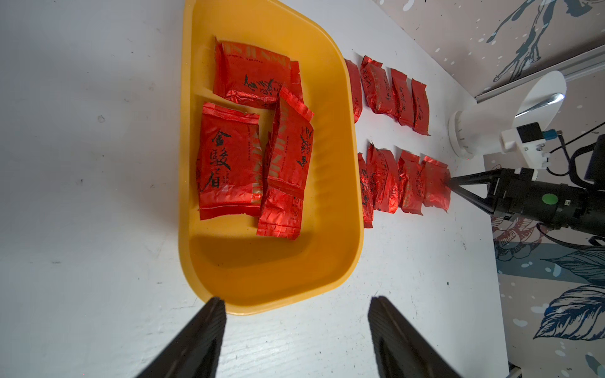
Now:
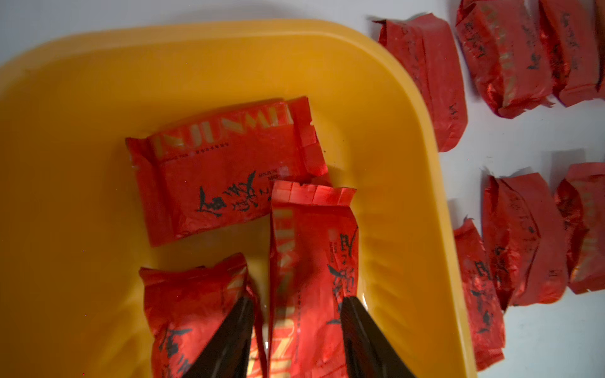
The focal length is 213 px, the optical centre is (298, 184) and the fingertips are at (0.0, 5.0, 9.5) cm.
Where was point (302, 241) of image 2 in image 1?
[290, 120]
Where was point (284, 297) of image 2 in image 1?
[281, 134]
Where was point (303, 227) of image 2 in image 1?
[291, 115]
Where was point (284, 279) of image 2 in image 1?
[281, 127]
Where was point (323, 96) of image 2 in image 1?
[306, 64]
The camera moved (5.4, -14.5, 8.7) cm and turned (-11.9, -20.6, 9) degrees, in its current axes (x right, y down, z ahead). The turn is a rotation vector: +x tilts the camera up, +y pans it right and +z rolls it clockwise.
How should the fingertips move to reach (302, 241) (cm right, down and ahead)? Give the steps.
Match in image 1: (290, 120)
Lens distortion: small
Without the rotation = (290, 120) rotated by (11.9, 20.6, -9) degrees = (356, 59)
Parallax in y = 59 − 241 = -182 px
Pixels from centre = 59 − 184 = -125 px
Depth = (focal length × move down − pixels from centre × move ahead) ÷ parallax = (213 × (-14.5) − (-125) × 8.7) ÷ (-182) = (-3088.5 − (-1087.5)) ÷ (-182) = -2001 ÷ (-182) = 11.0 cm
Right of the camera = (x − centre x) × depth ÷ focal length = (302 − 298) × 11.0 ÷ 213 = 0.2 cm
Down from the camera = (y − centre y) × depth ÷ focal length = (241 − 184) × 11.0 ÷ 213 = 2.9 cm
Offset = (right, down, depth) − fingertips = (0.2, 2.9, 11.0) − (0.0, 5.0, 9.5) = (0.2, -2.1, 1.5) cm
Would the fingertips close on that exact spot? no
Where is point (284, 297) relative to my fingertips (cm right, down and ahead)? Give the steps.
Match in image 1: (281, 134)
Lens distortion: small
Without the rotation = (281, 134) rotated by (11.9, 20.6, -9) degrees = (348, 79)
Parallax in y = 79 − 297 = -218 px
Pixels from centre = 79 − 184 = -105 px
Depth = (focal length × move down − pixels from centre × move ahead) ÷ parallax = (213 × (-14.5) − (-105) × 8.7) ÷ (-218) = (-3088.5 − (-913.5)) ÷ (-218) = -2175 ÷ (-218) = 10.0 cm
Right of the camera ≈ -0.7 cm
Down from the camera ≈ 5.0 cm
Offset = (right, down, depth) − fingertips = (-0.7, 5.0, 10.0) − (0.0, 5.0, 9.5) = (-0.7, 0.0, 0.5) cm
Would the fingertips close on that exact spot? yes
